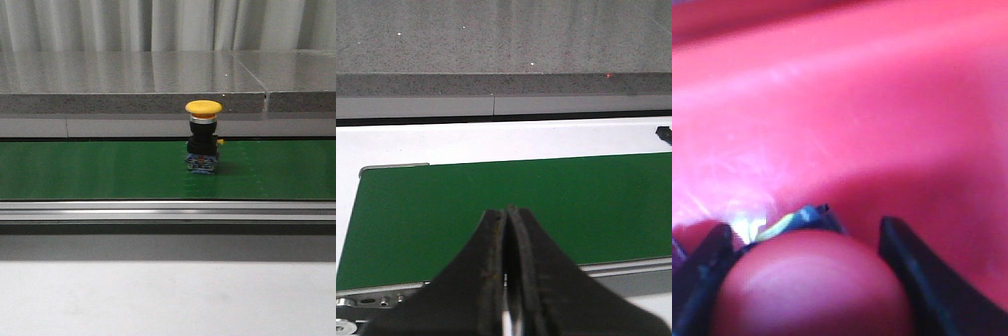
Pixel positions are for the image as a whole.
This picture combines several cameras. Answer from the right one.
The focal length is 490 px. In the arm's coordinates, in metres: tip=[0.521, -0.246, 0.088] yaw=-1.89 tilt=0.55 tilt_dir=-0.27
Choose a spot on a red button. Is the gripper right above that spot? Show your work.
Red button: at (813, 306)
Where the gripper would land: (816, 260)
Error right in the picture ~ 0.001 m
Error up in the picture ~ -0.005 m
Picture right, in the arm's axes = (cos(yaw), sin(yaw)) = (cos(-1.89), sin(-1.89)) = (-0.314, -0.949)
Picture up, in the arm's axes = (-sin(yaw), cos(yaw)) = (0.949, -0.314)
Move = error right * picture right + error up * picture up = 0.001 * (-0.314, -0.949) + (-0.005) * (0.949, -0.314) = (-0.005, 0.001) m
Target = tip + move = (0.521, -0.246) + (-0.005, 0.001) = (0.516, -0.245) m
Distance to move = sqrt((-0.005)**2 + 0.001**2) = 0.005 m
Lined up (within 0.02 m)? 0.005 < 0.02, so yes
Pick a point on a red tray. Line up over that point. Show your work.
Red tray: at (886, 87)
Where the gripper would land: (816, 260)
Error right in the picture ~ 0.026 m
Error up in the picture ~ 0.056 m
Picture right, in the arm's axes = (cos(yaw), sin(yaw)) = (cos(-1.89), sin(-1.89)) = (-0.314, -0.949)
Picture up, in the arm's axes = (-sin(yaw), cos(yaw)) = (0.949, -0.314)
Move = error right * picture right + error up * picture up = 0.026 * (-0.314, -0.949) + 0.056 * (0.949, -0.314) = (0.045, -0.042) m
Target = tip + move = (0.521, -0.246) + (0.045, -0.042) = (0.566, -0.288) m
Distance to move = sqrt(0.045**2 + (-0.042)**2) = 0.062 m
Lined up before moving (within 0.02 m)? 0.062 >= 0.02, so no
